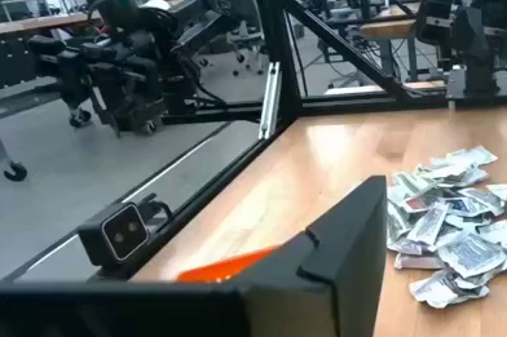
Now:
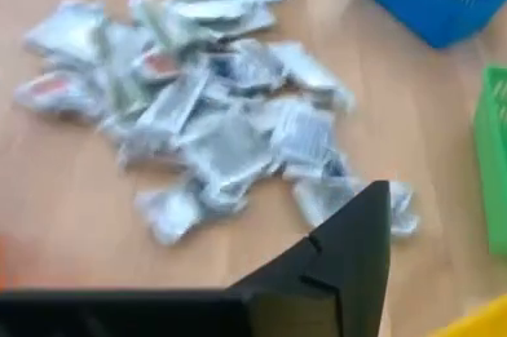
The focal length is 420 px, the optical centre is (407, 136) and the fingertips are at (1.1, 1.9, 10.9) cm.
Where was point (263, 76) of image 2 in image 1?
[486, 207]
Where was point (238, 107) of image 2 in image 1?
[471, 228]
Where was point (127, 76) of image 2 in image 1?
[395, 214]
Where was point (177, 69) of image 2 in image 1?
[426, 207]
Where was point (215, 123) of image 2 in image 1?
[457, 236]
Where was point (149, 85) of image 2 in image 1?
[409, 218]
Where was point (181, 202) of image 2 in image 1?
[440, 288]
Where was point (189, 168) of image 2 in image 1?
[443, 268]
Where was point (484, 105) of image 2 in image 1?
out of view
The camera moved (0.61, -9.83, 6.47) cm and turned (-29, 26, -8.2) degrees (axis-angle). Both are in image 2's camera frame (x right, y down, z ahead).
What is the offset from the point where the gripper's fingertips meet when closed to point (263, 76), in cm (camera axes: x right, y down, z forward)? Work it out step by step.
Match in image 1: (486, 207)
Lens distortion: small
Corrected for the turn = (486, 207) rotated by (29, -26, 8.2) degrees = (292, -20)
Shift in y = -20 - 76 = -96 px
Pixels from centre = -20 - 136 = -156 px
Depth = (focal length * move down - pixels from centre * move ahead) / shift = (420 * (-9.83) - (-156) * 6.47) / (-96) = (-4128.6 - (-1009.32)) / (-96) = -3119.28 / (-96) = 32.5 cm
Right of the camera = (x - centre x) * depth / focal length = (263 - 407) * 32.5 / 420 = -11.1 cm
Down from the camera = (y - centre y) * depth / focal length = (76 - 136) * 32.5 / 420 = -4.6 cm
Offset = (right, down, depth) - fingertips = (-11.1, -4.6, 32.5) - (1.1, 1.9, 10.9) = (-12.2, -6.5, 21.6) cm
If I closed now, would that point be between the fingertips? no
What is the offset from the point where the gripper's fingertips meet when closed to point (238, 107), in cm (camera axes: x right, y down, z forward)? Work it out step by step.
Match in image 1: (471, 228)
Lens distortion: small
Corrected for the turn = (471, 228) rotated by (29, -26, 8.2) degrees = (273, 0)
Shift in y = 0 - 107 = -107 px
Pixels from centre = 0 - 136 = -136 px
Depth = (focal length * move down - pixels from centre * move ahead) / shift = (420 * (-9.83) - (-136) * 6.47) / (-107) = (-4128.6 - (-879.92)) / (-107) = -3248.68 / (-107) = 30.4 cm
Right of the camera = (x - centre x) * depth / focal length = (238 - 407) * 30.4 / 420 = -12.2 cm
Down from the camera = (y - centre y) * depth / focal length = (107 - 136) * 30.4 / 420 = -2.1 cm
Offset = (right, down, depth) - fingertips = (-12.2, -2.1, 30.4) - (1.1, 1.9, 10.9) = (-13.3, -4.0, 19.5) cm
If I closed now, would that point be between the fingertips? no
